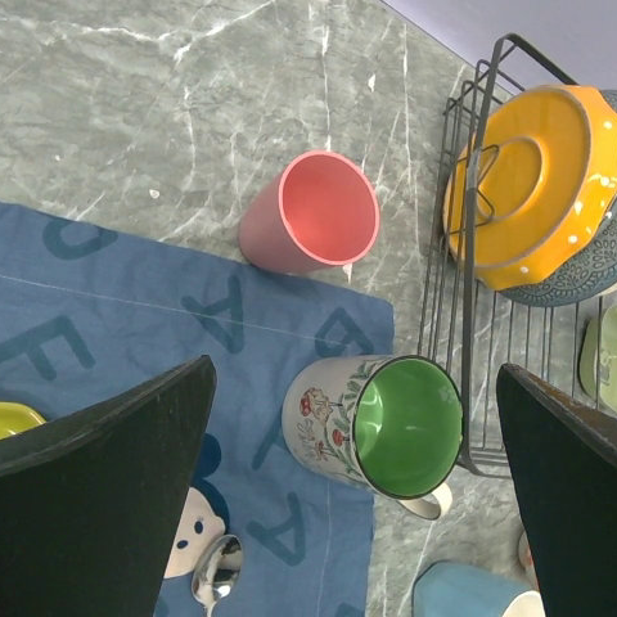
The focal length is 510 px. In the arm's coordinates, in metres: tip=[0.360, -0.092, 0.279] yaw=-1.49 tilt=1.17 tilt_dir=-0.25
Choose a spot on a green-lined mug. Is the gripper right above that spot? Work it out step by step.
Green-lined mug: pixel (401, 424)
Going straight down, the gripper lands at: (143, 386)
Error right in the image ~ 0.196 m
Error up in the image ~ -0.028 m
Image right, in the arm's axes = (cos(yaw), sin(yaw)) = (cos(-1.49), sin(-1.49)) = (0.081, -0.997)
Image up, in the arm's axes = (-sin(yaw), cos(yaw)) = (0.997, 0.081)
Move = error right * image right + error up * image up = 0.196 * (0.081, -0.997) + (-0.028) * (0.997, 0.081) = (-0.012, -0.198) m
Goal = tip + move = (0.360, -0.092) + (-0.012, -0.198) = (0.348, -0.290) m
Distance to move = sqrt((-0.012)**2 + (-0.198)**2) = 0.198 m
Lined up (within 0.02 m)? 0.198 >= 0.02, so no
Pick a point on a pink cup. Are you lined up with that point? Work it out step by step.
Pink cup: pixel (324, 212)
Going straight down, the gripper lands at: (143, 386)
Error right in the image ~ 0.107 m
Error up in the image ~ 0.136 m
Image right, in the arm's axes = (cos(yaw), sin(yaw)) = (cos(-1.49), sin(-1.49)) = (0.081, -0.997)
Image up, in the arm's axes = (-sin(yaw), cos(yaw)) = (0.997, 0.081)
Move = error right * image right + error up * image up = 0.107 * (0.081, -0.997) + 0.136 * (0.997, 0.081) = (0.144, -0.096) m
Goal = tip + move = (0.360, -0.092) + (0.144, -0.096) = (0.504, -0.188) m
Distance to move = sqrt(0.144**2 + (-0.096)**2) = 0.173 m
Lined up (within 0.02 m)? 0.173 >= 0.02, so no
